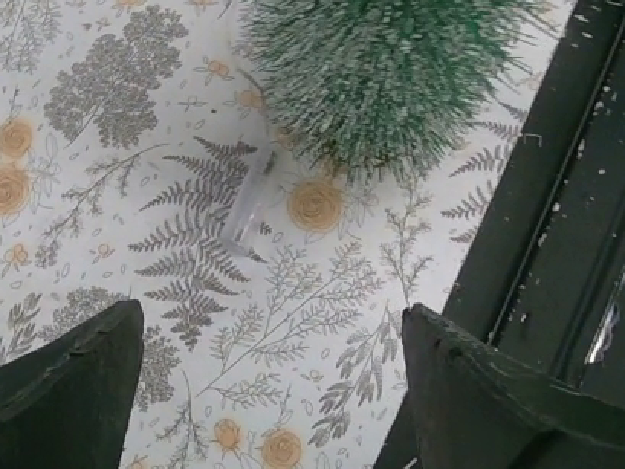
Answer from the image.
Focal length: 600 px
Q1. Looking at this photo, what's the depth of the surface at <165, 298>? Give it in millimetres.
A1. 427

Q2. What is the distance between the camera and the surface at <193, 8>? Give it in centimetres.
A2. 46.7

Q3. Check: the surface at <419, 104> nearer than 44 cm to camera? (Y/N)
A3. Y

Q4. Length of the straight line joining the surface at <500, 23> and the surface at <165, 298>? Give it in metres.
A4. 0.293

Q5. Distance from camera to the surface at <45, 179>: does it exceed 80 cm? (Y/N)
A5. N

